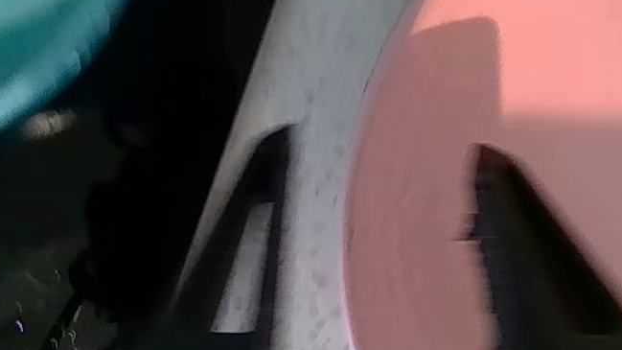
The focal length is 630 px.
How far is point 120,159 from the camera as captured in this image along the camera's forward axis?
0.473ft

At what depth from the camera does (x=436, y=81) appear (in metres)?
0.161

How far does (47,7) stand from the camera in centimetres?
13.9

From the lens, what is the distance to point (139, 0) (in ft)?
0.475

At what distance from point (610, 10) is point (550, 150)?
1.68 inches

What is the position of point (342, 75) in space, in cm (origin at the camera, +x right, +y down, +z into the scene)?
(0.8, -2.5, 15.6)

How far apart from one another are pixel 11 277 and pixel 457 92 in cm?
11.7

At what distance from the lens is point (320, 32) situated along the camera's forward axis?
0.155 metres

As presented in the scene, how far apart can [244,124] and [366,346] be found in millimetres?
62

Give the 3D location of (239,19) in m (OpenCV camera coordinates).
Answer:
(-0.017, -0.037, 0.150)

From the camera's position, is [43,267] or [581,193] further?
[581,193]

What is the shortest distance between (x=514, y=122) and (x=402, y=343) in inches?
2.68

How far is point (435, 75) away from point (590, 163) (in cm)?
6.0

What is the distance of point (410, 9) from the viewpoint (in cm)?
15.4

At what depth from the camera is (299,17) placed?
153 millimetres

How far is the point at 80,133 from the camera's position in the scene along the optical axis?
5.58 inches

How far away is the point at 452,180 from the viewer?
0.542 ft

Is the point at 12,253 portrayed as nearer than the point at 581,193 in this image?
Yes

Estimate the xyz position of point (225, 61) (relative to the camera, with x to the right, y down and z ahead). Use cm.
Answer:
(-2.0, -2.7, 15.0)

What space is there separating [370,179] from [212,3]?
5.7 centimetres
